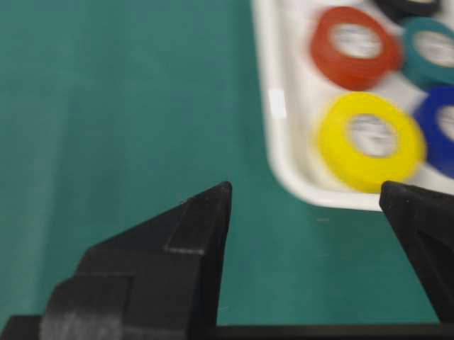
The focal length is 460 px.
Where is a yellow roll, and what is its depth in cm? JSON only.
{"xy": [371, 144], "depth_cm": 34.8}
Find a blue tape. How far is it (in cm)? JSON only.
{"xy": [440, 145], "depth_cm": 33.8}
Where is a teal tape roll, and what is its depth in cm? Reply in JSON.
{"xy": [428, 39], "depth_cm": 38.5}
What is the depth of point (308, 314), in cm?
28.5
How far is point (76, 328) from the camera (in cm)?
7.2
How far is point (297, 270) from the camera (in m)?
0.296
